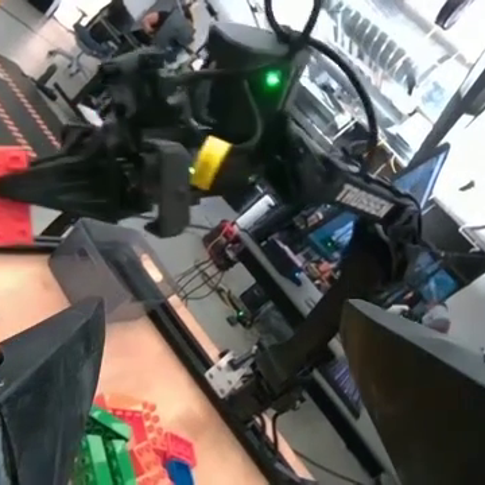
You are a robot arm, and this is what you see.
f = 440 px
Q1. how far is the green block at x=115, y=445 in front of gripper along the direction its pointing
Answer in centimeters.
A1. approximately 25.6 centimeters

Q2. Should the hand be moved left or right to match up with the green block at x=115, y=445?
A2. left

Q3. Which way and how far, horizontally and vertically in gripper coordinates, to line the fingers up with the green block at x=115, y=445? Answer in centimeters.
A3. left by 7.8 centimeters and down by 29.1 centimeters

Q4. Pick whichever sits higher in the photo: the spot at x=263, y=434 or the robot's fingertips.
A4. the robot's fingertips

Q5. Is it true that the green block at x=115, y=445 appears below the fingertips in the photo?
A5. yes

